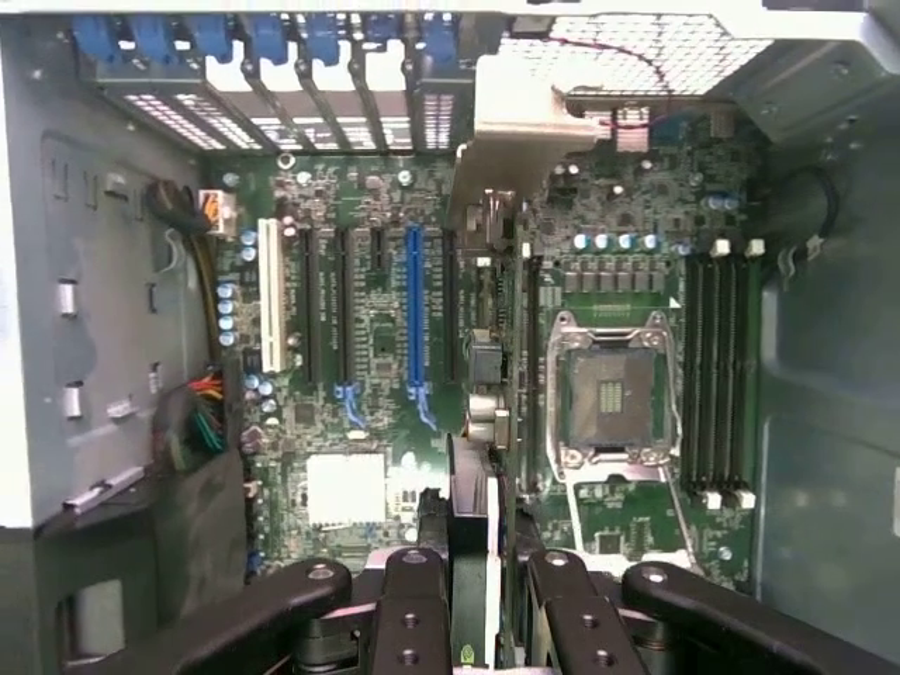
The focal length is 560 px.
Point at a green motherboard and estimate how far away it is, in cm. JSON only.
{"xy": [357, 411], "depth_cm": 32.8}
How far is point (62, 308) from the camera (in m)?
0.20
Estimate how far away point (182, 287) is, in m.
0.29
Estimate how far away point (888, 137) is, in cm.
23.3
